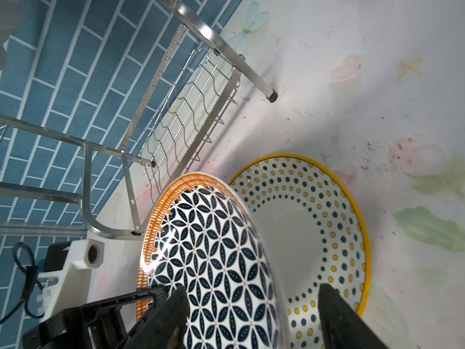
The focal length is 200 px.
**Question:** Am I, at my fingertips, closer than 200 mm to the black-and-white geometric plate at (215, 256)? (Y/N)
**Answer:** Y

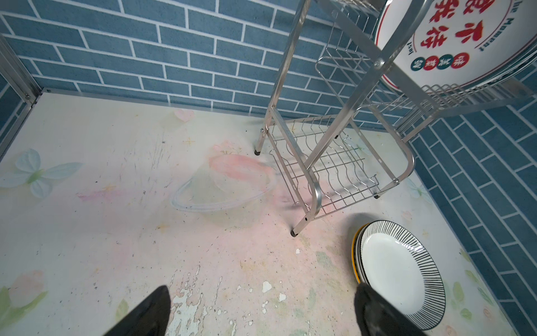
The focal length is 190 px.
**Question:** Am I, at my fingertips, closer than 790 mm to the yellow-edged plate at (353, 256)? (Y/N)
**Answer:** Y

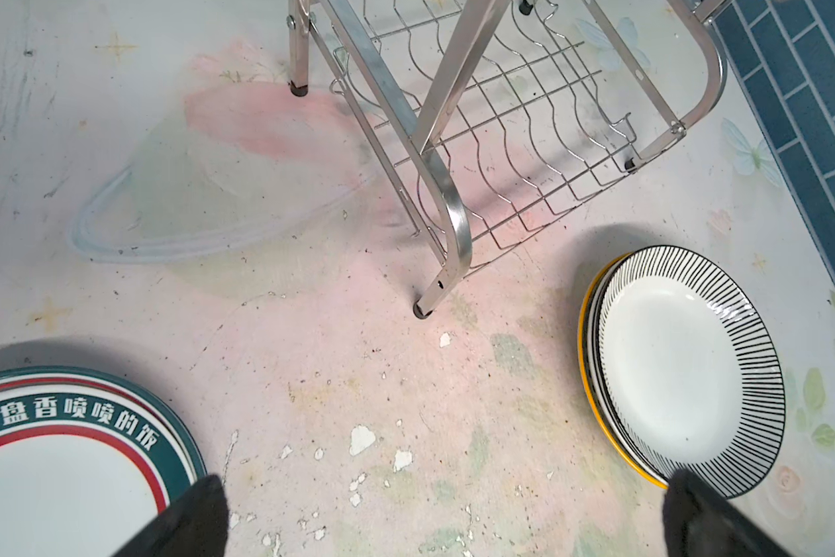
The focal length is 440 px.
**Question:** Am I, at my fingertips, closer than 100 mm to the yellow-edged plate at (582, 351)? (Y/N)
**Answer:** N

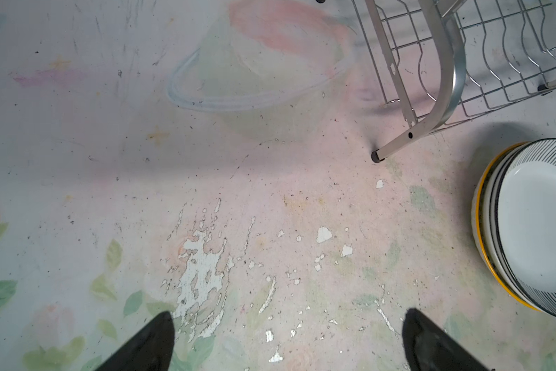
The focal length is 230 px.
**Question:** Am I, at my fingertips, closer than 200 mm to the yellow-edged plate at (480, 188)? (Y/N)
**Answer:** N

